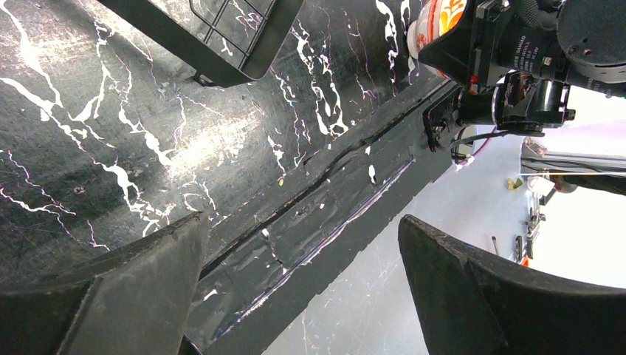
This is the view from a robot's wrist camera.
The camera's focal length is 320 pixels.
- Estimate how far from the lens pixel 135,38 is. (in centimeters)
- around 22.9 cm
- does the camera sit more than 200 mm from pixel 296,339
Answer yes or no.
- yes
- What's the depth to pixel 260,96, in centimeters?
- around 29.9 cm
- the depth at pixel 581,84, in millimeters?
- around 249 mm
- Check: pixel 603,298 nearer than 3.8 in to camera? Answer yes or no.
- yes
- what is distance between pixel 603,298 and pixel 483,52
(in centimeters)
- around 29.8 cm
